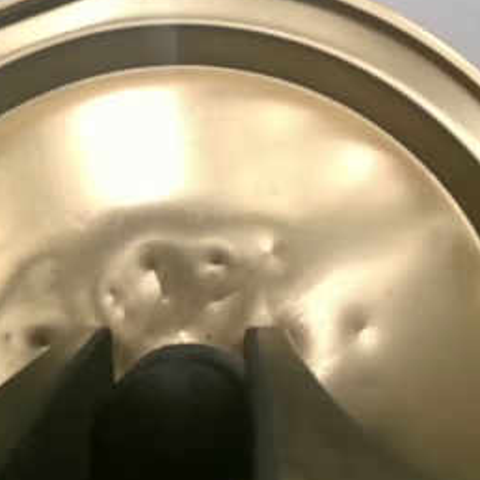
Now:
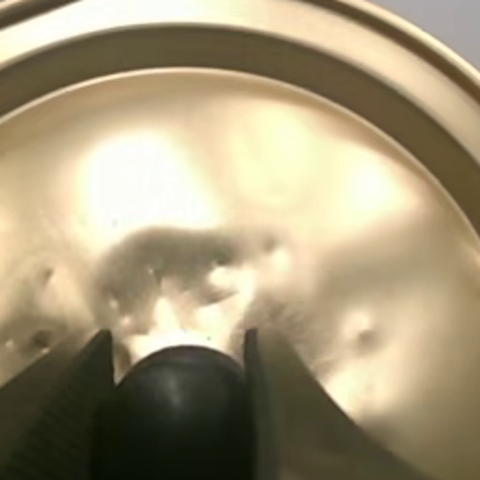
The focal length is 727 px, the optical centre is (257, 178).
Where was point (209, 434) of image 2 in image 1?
moved
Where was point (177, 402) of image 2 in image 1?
moved
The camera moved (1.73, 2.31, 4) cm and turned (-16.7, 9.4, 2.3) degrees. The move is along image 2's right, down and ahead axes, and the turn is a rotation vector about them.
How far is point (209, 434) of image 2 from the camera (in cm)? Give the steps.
In image 1: it moved, so can't triangulate
Depth ~ 11.3 cm
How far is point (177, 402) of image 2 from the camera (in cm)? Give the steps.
In image 1: it moved, so can't triangulate
Depth ~ 11.4 cm
